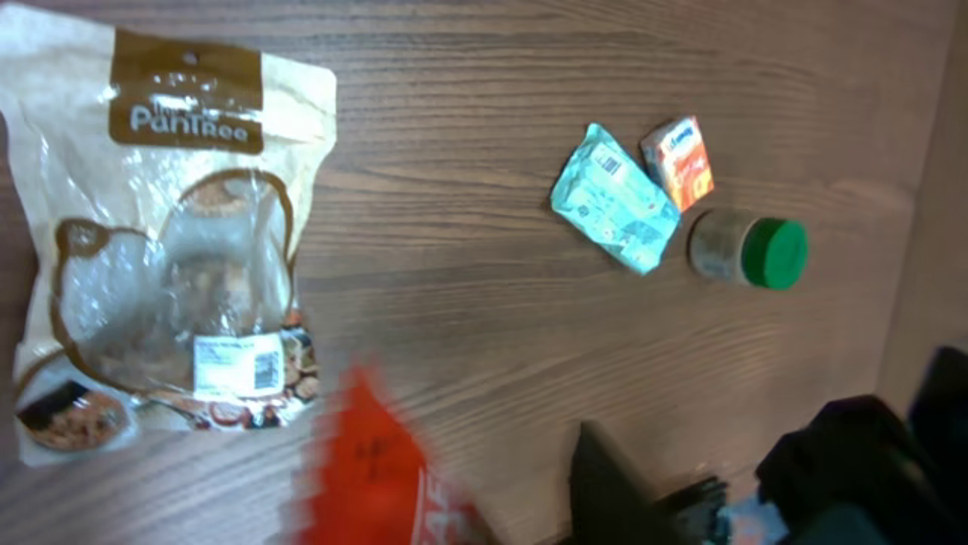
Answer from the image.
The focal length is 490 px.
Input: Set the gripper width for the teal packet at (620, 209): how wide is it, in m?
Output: 0.073 m
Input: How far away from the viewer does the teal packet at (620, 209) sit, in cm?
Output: 41.5 cm
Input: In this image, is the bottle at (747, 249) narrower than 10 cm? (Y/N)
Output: Y
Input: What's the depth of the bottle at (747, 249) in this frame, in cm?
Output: 44.4 cm
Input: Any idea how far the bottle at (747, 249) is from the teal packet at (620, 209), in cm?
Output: 13.1 cm
